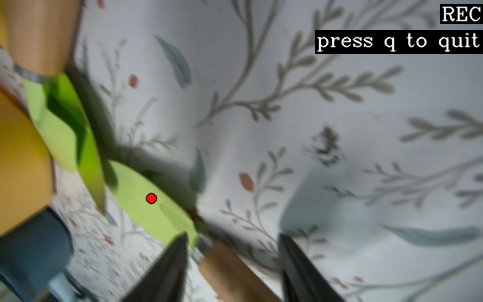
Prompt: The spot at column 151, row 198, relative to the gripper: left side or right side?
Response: Left.

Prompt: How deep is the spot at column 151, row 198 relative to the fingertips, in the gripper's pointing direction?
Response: Roughly 0.030 m.

